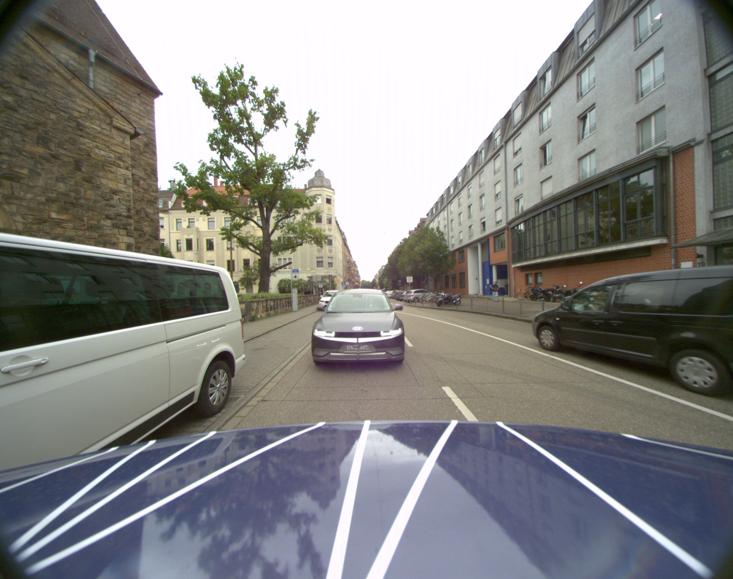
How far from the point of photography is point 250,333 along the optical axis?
10095 millimetres

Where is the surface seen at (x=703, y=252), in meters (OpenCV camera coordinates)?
(14.12, -1.66, 10.84)

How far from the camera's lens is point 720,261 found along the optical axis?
10.8m

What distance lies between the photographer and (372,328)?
514 cm

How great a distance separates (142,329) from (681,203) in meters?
19.0

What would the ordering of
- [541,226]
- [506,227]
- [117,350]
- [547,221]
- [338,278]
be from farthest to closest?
[338,278] → [506,227] → [541,226] → [547,221] → [117,350]

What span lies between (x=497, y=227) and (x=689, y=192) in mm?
16616

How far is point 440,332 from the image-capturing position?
10.1 meters

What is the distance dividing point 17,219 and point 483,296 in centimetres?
3225

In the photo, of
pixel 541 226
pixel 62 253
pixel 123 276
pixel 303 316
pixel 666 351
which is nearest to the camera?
pixel 123 276

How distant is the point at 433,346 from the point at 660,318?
4603mm

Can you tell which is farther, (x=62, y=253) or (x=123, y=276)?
(x=62, y=253)

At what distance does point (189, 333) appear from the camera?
9.42 ft

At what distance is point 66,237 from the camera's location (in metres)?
6.97

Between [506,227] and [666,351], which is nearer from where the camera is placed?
[666,351]

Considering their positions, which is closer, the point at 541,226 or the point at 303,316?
the point at 303,316

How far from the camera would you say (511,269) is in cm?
2525

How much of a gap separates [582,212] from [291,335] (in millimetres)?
18174

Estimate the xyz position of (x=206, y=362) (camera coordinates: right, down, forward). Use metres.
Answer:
(-1.93, 0.84, 3.09)

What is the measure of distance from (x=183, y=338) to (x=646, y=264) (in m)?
19.2

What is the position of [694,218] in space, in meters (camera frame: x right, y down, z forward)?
(14.05, -3.18, 11.08)

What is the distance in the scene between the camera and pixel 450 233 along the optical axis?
43172mm

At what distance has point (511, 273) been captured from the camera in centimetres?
2523
